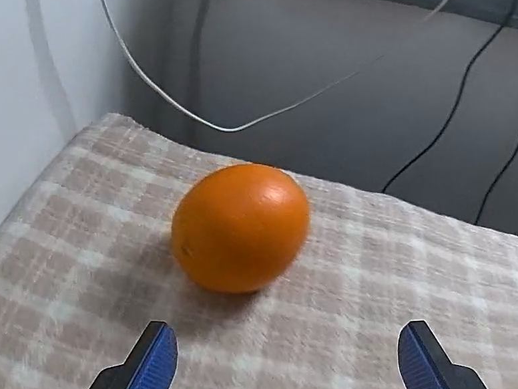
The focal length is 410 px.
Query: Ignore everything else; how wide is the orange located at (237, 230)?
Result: 72 millimetres
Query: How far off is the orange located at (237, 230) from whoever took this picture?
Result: 186 millimetres
